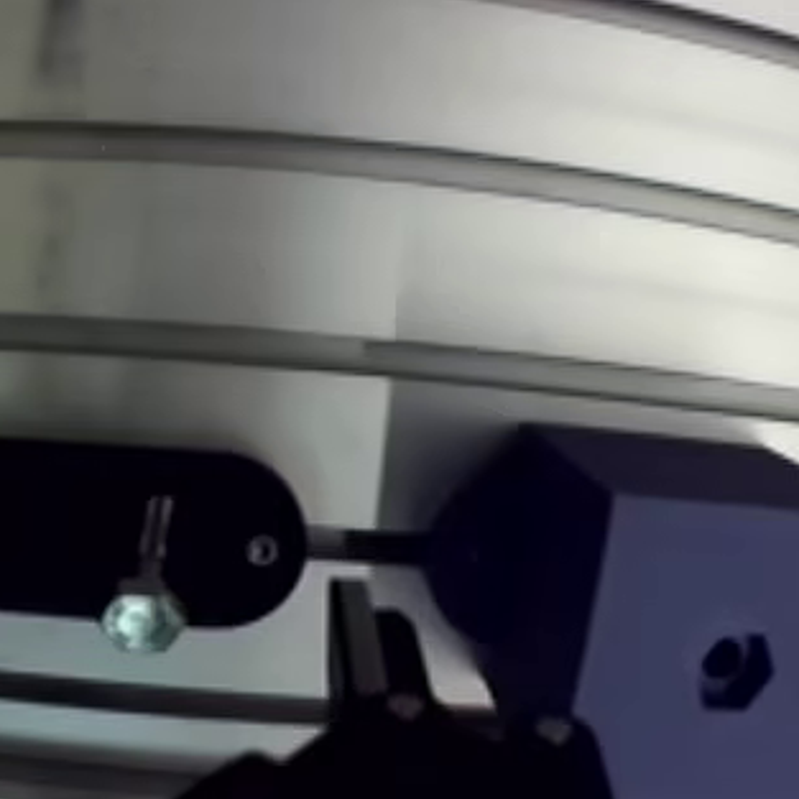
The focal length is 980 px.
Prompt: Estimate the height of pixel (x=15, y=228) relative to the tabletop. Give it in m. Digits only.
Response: 0.000

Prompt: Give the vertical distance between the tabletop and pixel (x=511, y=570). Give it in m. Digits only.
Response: 0.016

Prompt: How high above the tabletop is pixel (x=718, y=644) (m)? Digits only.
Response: 0.061

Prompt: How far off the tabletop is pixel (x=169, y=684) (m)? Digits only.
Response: 0.000

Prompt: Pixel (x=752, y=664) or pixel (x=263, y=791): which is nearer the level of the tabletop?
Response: pixel (x=752, y=664)

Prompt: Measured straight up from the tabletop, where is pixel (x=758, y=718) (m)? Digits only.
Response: 0.070

